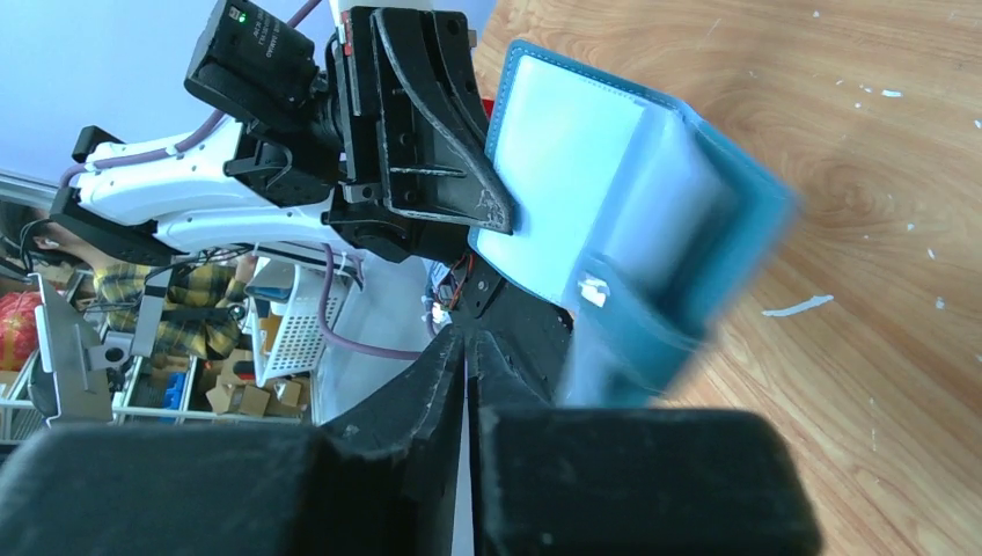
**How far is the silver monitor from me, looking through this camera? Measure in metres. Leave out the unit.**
0.682

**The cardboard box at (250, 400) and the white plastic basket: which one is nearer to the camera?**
white plastic basket

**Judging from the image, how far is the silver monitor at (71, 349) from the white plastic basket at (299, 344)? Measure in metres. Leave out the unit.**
0.328

